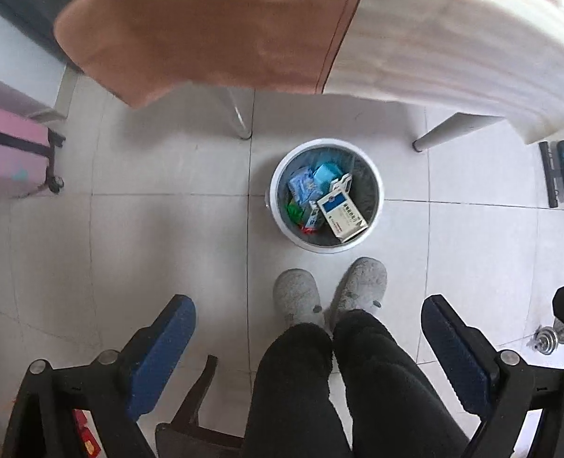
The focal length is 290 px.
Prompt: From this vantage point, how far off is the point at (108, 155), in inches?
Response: 33.5 inches

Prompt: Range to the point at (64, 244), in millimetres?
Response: 854 millimetres

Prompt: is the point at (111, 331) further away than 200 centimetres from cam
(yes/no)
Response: no

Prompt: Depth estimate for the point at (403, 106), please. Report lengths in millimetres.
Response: 844 millimetres

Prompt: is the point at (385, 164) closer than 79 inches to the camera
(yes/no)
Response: yes

